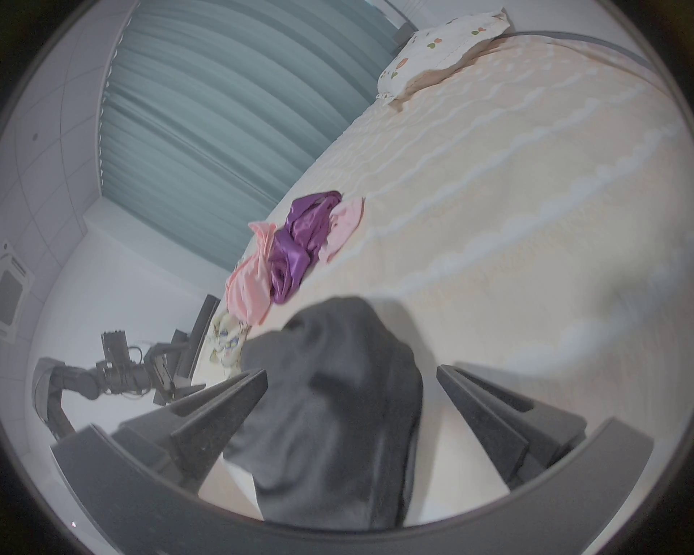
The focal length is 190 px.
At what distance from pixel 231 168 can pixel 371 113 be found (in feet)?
4.696

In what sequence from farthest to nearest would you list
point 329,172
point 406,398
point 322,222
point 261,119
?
point 261,119 > point 329,172 > point 322,222 > point 406,398

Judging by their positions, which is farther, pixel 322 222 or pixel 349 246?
pixel 322 222

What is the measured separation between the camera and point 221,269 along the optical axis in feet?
8.330

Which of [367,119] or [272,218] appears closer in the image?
[367,119]

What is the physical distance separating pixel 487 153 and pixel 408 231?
111 mm

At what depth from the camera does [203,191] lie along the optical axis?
1543 millimetres

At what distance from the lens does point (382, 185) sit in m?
0.241

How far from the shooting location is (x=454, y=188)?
14.4cm

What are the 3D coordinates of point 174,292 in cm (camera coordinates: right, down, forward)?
(-240.7, 20.7, 204.1)

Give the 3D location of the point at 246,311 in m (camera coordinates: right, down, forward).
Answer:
(-0.199, 0.067, 0.347)

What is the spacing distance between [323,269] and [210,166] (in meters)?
1.937

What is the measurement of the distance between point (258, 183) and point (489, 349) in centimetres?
191.6

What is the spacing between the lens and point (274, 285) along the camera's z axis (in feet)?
1.056

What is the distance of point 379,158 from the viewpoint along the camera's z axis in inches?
11.75

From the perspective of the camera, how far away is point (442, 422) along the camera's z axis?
0.077 metres

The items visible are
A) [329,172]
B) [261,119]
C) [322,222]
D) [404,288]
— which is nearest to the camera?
[404,288]

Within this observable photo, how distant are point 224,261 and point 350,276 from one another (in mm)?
2856

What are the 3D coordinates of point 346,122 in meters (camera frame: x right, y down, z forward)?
(0.000, -1.122, 1.115)

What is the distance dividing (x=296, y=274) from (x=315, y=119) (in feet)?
4.662

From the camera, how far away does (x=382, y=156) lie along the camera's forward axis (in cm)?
29.1

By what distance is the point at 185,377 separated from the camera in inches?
64.64

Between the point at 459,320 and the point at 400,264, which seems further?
the point at 400,264
